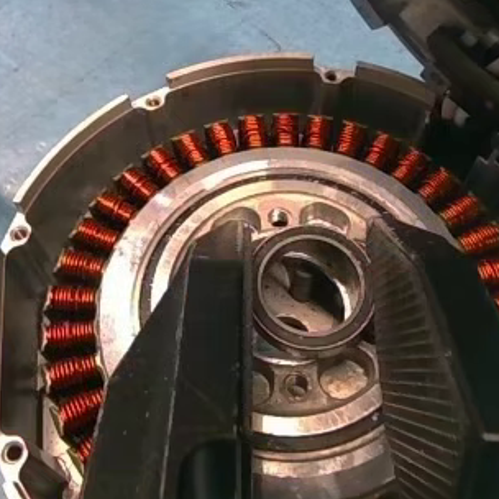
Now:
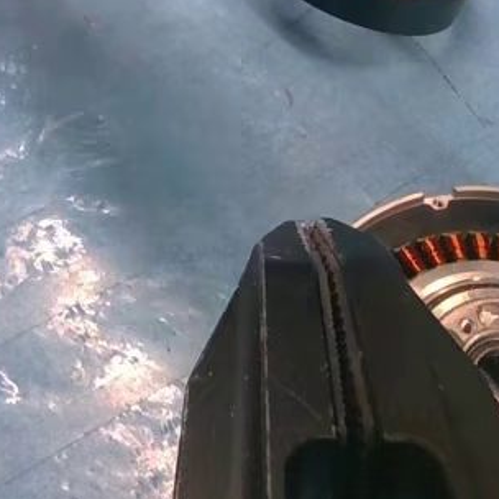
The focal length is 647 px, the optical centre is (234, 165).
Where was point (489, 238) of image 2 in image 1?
[231, 126]
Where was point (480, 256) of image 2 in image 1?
[222, 152]
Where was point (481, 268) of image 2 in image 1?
[225, 165]
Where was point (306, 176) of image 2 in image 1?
[25, 113]
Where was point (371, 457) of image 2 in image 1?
on the gripper
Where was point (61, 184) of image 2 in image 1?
out of view
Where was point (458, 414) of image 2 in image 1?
on the gripper
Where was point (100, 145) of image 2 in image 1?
out of view
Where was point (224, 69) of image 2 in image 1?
out of view
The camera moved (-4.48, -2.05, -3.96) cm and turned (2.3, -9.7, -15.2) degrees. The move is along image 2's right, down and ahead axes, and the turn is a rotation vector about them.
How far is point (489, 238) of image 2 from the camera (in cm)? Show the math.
Match in image 1: (231, 126)
Lens distortion: small
Corrected for the turn = (231, 126) rotated by (-2.3, 9.7, 15.2) degrees = (347, 167)
Parallax in x = 347 - 489 = -142 px
Pixels from centre = 347 - 234 = 113 px
Depth = (focal length * move right - pixels from centre * move ahead) / parallax = (647 * (-4.48) - 113 * (-3.96)) / (-142) = (-2898.56 - (-447.48)) / (-142) = -2451.08 / (-142) = 17.3 cm
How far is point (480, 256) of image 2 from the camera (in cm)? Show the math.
Match in image 1: (222, 152)
Lens distortion: small
Corrected for the turn = (222, 152) rotated by (-2.3, 9.7, 15.2) degrees = (331, 190)
Parallax in x = 331 - 480 = -149 px
Pixels from centre = 331 - 234 = 97 px
Depth = (focal length * move right - pixels from centre * move ahead) / parallax = (647 * (-4.48) - 97 * (-3.96)) / (-149) = (-2898.56 - (-384.12)) / (-149) = -2514.44 / (-149) = 16.9 cm
